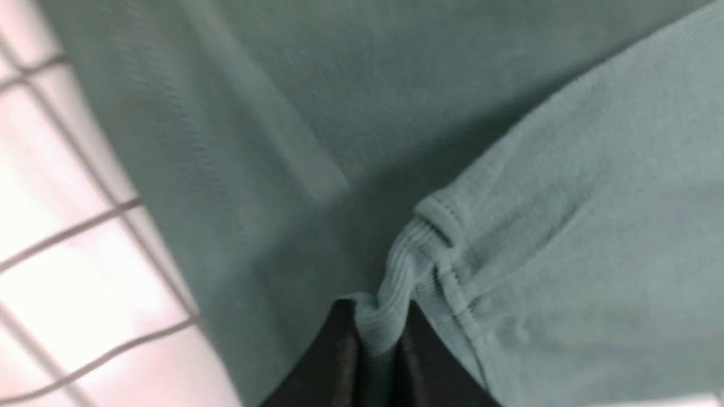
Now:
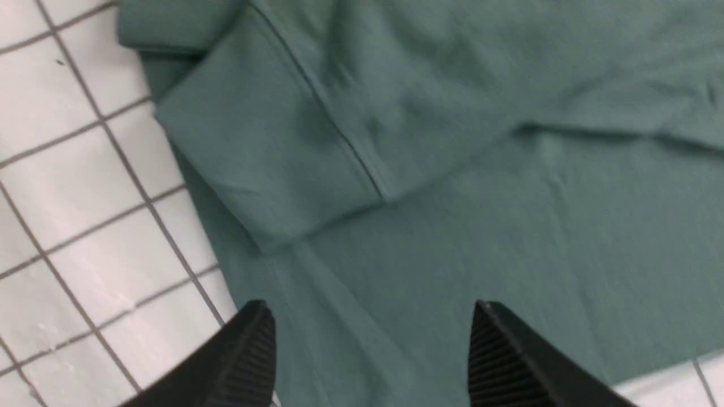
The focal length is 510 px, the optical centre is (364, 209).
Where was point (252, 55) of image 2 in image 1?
out of view
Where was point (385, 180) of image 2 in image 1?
out of view
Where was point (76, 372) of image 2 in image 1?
out of view
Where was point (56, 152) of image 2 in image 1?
out of view
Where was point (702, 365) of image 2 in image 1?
out of view
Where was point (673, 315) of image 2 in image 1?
out of view
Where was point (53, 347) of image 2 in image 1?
out of view
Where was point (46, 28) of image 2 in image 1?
out of view
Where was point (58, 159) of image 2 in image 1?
out of view
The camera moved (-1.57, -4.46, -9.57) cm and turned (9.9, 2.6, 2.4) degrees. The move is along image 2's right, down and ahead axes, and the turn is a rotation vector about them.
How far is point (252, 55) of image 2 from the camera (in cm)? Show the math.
Same point in image 1: out of view, so can't triangulate
Depth ≈ 21.1 cm
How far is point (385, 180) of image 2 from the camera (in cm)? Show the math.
Same point in image 1: out of view, so can't triangulate
Depth ≈ 22.3 cm
